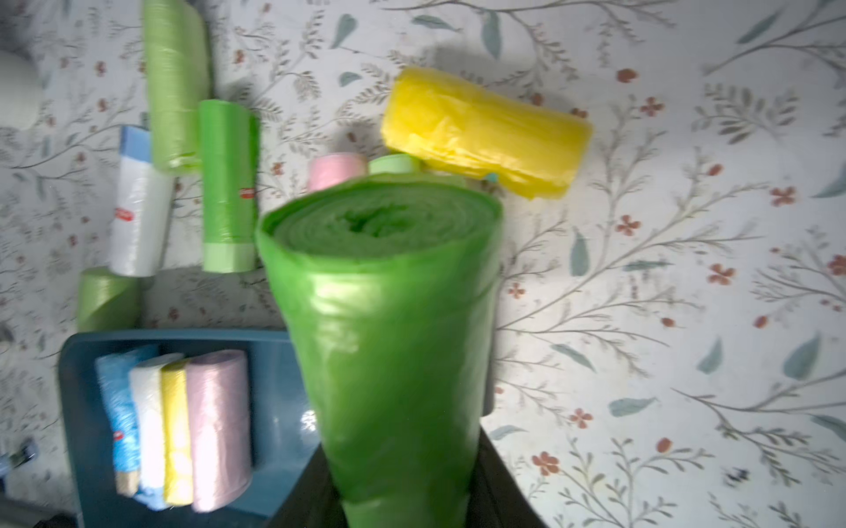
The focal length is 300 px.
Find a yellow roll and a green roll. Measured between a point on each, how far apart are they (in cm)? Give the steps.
Yellow roll: pixel (474, 133), depth ≈ 19.4 cm
Green roll: pixel (227, 122), depth ≈ 26.5 cm
Gap across the image ≈ 20.8 cm
Depth gap = 26.5 - 19.4 = 7.1 cm
Total distance = √(gap across the image² + depth gap²) = √(20.8² + 7.1²) = 22.0 cm
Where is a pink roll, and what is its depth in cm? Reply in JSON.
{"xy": [215, 372], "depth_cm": 27.8}
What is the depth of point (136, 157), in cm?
29.4
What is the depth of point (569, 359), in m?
0.229
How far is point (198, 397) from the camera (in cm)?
27.6
